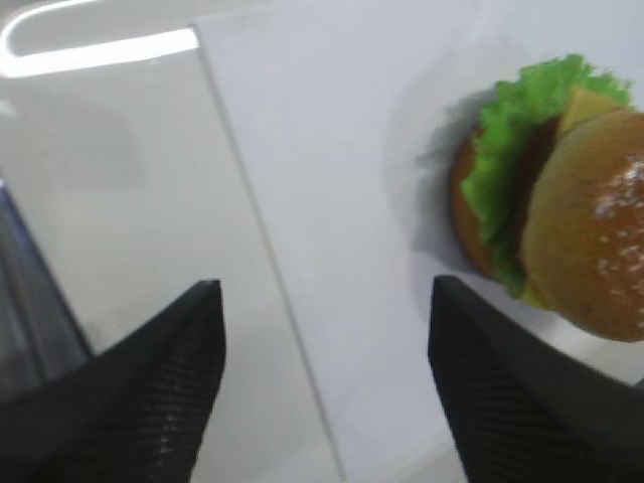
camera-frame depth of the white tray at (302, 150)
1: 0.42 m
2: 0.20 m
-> 2
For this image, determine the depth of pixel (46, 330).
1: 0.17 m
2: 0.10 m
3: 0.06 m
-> 1
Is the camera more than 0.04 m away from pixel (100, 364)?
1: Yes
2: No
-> 1
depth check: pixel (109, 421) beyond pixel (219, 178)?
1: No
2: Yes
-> 1
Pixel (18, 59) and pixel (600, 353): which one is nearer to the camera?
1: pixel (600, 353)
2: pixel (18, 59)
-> 2
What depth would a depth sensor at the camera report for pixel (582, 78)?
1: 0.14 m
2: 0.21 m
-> 2
